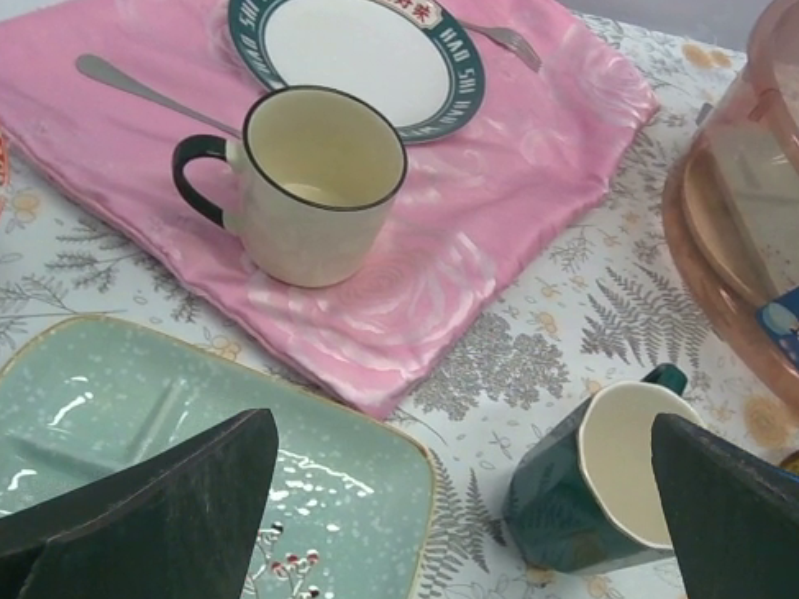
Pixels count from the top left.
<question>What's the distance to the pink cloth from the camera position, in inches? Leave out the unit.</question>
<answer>19.2</answer>
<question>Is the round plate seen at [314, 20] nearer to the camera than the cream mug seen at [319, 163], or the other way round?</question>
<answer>cream mug</answer>
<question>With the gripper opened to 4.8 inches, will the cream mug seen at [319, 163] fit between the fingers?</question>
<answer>yes</answer>
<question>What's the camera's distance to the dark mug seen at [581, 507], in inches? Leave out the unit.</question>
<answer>11.4</answer>
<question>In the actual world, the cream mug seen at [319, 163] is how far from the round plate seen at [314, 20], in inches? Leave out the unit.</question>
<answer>7.0</answer>
